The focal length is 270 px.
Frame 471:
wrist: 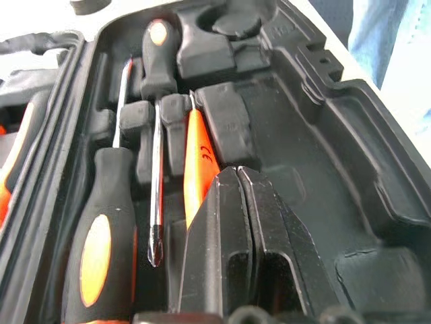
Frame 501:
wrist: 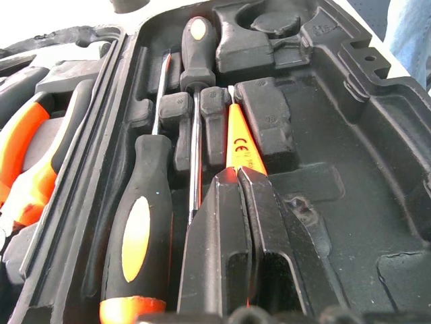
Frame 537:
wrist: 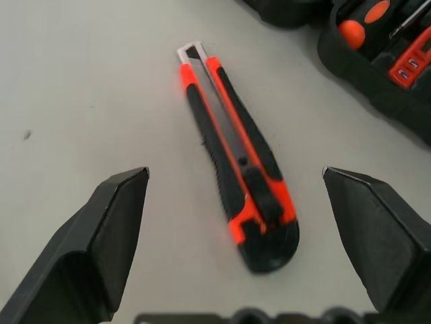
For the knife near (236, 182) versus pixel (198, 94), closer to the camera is the knife near (236, 182).
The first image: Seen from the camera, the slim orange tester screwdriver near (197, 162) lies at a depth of 112mm.
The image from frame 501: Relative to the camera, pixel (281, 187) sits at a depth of 118mm.
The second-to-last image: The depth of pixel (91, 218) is 102mm.
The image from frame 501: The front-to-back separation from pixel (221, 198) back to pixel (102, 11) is 269mm.
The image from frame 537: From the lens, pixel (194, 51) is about 193mm away.
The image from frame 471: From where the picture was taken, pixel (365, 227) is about 101mm away.
